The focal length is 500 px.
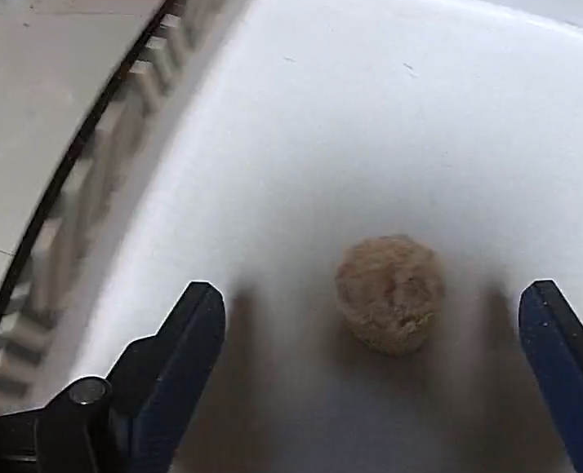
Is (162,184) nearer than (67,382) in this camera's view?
No

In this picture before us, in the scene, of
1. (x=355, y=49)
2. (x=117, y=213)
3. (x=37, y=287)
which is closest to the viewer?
(x=37, y=287)

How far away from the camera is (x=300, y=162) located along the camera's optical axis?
170 mm

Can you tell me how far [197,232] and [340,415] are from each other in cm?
7.2

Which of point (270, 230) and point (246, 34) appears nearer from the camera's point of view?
point (270, 230)

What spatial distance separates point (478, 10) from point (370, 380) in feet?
0.520

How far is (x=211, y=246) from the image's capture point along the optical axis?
6.31 inches

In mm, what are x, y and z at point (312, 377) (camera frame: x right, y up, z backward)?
(5, -40, -139)

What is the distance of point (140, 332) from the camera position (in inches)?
5.92

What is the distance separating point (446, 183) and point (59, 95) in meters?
1.347

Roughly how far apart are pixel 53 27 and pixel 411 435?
1653mm

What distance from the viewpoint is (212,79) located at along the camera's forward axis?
181 millimetres

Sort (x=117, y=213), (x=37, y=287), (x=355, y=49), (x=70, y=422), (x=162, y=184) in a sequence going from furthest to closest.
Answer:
1. (x=355, y=49)
2. (x=162, y=184)
3. (x=117, y=213)
4. (x=37, y=287)
5. (x=70, y=422)

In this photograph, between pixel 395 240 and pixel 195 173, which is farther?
pixel 195 173

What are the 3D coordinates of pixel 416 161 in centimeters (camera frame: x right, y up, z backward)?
(4.2, 2.5, -16.4)

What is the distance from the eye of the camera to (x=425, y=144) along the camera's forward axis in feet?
0.546

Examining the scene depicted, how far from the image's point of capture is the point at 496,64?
0.582 feet

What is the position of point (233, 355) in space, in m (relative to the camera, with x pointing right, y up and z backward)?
(-0.018, -0.035, -0.145)

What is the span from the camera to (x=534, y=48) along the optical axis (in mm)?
179

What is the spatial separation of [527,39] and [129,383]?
0.192 metres

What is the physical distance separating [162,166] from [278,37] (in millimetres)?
76

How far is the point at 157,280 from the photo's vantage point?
157 millimetres

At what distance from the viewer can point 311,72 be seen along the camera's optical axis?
18.6cm
